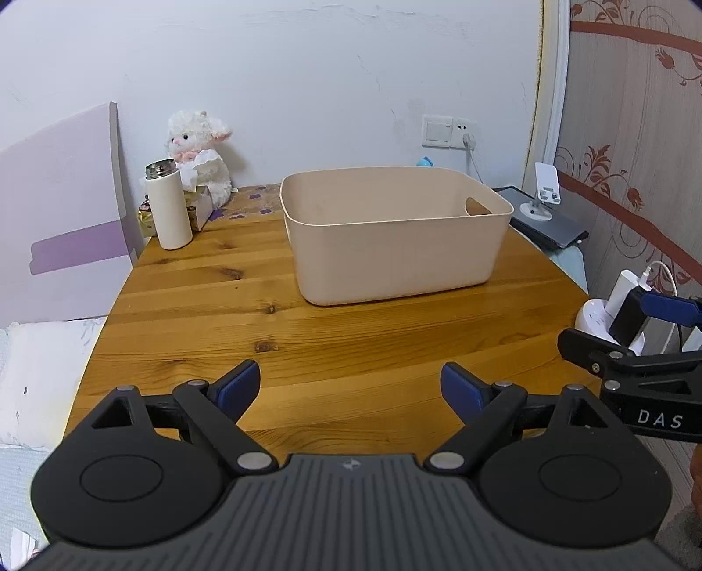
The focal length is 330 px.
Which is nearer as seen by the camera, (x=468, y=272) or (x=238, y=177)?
(x=468, y=272)

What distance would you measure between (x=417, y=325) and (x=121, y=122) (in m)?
0.820

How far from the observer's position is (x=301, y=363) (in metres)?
0.336

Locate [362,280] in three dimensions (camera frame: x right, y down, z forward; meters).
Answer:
(0.011, -0.006, 0.377)

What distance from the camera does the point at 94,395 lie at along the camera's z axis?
27.2 cm

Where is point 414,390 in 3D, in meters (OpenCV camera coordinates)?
(0.062, 0.104, 0.310)

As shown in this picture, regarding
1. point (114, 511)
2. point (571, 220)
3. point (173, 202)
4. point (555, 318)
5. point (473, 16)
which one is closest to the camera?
point (114, 511)

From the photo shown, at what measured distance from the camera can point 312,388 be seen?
0.311 m

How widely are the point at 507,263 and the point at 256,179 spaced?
2.049 feet

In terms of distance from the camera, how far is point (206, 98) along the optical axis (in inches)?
24.76

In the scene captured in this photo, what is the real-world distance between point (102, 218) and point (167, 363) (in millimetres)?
560

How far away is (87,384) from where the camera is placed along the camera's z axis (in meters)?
0.281

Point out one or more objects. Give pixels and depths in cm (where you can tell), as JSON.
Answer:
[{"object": "phone stand", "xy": [548, 185], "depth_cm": 71.8}, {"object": "beige plastic bin", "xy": [395, 258], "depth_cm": 36.6}, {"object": "purple board", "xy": [62, 219]}, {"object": "plush lamb", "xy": [200, 153], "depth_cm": 60.6}, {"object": "charger", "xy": [614, 307]}, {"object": "white flask", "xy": [168, 206], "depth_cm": 48.3}]

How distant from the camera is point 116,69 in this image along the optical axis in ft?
1.645

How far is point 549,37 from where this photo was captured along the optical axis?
0.652 metres

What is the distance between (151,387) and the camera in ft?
0.962

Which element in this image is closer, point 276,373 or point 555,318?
point 276,373

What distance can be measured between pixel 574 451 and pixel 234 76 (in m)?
0.834
